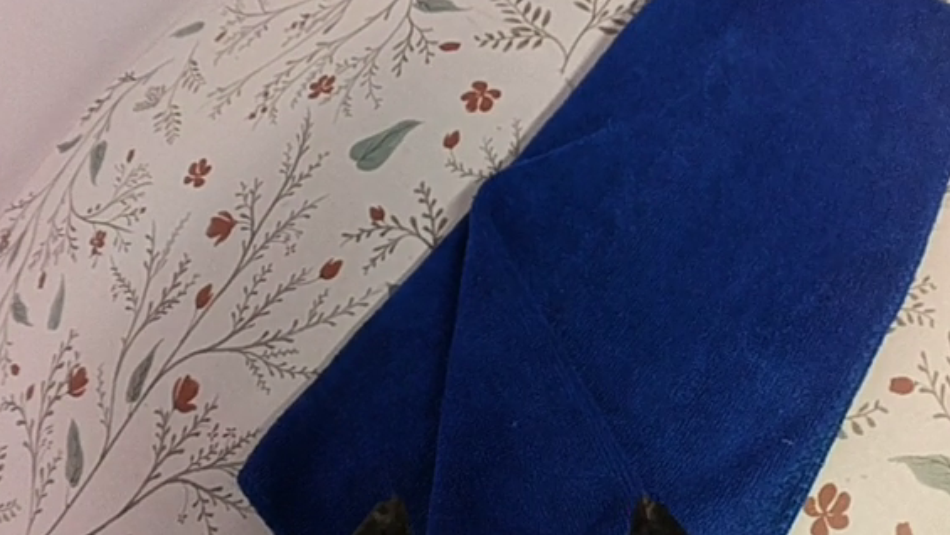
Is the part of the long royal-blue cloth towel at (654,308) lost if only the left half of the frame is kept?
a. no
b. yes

b.

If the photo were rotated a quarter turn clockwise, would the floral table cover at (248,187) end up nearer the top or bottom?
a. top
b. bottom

a.

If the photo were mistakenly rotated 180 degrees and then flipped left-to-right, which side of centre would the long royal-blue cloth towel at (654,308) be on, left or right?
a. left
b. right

b.

